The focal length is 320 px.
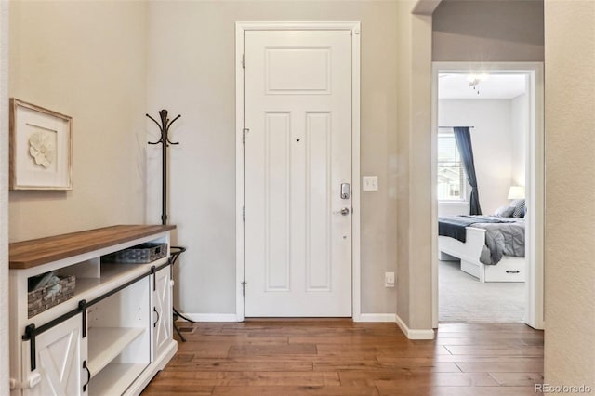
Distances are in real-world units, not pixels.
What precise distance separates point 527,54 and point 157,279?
332 centimetres

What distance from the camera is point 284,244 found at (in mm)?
2709

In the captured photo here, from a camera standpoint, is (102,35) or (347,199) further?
(347,199)

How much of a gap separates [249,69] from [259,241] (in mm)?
1468

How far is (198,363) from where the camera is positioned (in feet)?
6.64

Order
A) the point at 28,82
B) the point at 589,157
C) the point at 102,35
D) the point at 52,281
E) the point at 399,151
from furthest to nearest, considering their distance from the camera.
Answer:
the point at 399,151 > the point at 102,35 > the point at 28,82 > the point at 52,281 > the point at 589,157

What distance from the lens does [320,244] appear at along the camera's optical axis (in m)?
2.70

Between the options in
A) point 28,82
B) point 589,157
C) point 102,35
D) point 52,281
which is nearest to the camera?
point 589,157

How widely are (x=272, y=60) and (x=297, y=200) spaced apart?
121 cm

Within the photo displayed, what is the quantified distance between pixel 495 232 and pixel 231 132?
136 inches

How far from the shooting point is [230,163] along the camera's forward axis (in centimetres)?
269

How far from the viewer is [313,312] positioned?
8.86 ft

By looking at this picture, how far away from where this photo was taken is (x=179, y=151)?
2.69 m

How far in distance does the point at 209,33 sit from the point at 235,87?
509 mm

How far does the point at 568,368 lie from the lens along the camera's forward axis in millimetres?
882

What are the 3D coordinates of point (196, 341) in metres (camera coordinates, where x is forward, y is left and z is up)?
(2.33, 0.75, -1.06)

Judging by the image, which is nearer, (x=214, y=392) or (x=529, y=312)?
(x=214, y=392)

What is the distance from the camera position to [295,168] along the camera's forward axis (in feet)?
8.84

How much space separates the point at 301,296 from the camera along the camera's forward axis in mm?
2703

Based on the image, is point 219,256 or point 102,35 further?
point 219,256

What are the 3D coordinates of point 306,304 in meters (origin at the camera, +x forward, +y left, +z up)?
(2.70, -0.08, -0.91)

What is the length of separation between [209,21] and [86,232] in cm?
196

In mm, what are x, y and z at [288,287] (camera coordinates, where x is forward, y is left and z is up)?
(2703, 76, -770)
